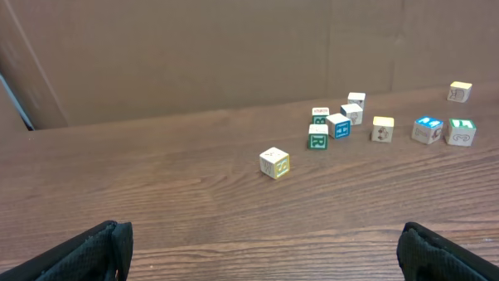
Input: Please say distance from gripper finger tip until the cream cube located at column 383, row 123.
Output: Around 400 millimeters.
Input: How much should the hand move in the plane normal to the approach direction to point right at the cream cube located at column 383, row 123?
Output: 207 millimeters to the right, 91 millimeters down.
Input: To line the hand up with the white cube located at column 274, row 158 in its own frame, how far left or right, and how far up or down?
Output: 28 millimeters to the right, 116 millimeters down.
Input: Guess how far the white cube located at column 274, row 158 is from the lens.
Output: Around 378 millimeters.
